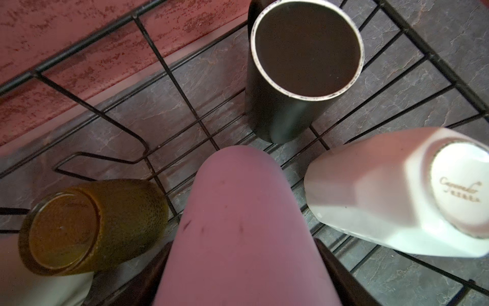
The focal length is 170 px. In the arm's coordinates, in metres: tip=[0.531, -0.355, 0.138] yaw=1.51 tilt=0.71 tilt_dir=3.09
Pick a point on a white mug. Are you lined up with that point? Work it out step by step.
White mug: at (383, 190)
Spot straight below the gripper: (242, 221)
Error right in the picture ≈ 0.082 m
Error up in the picture ≈ 0.030 m
Picture right, in the arm's axes = (cos(yaw), sin(yaw)) = (cos(1.51), sin(1.51)) = (0.061, 0.998)
Picture up, in the arm's axes = (-sin(yaw), cos(yaw)) = (-0.998, 0.061)
Move = error right · picture right + error up · picture up = 0.082 · (0.061, 0.998) + 0.030 · (-0.998, 0.061) = (-0.025, 0.084) m
New position = tip + move = (0.531, -0.355) + (-0.025, 0.084) = (0.506, -0.271) m
Distance to move = √((-0.025)² + 0.084²) = 0.088 m
Lined up (within 0.02 m)? 0.088 ≥ 0.02, so no
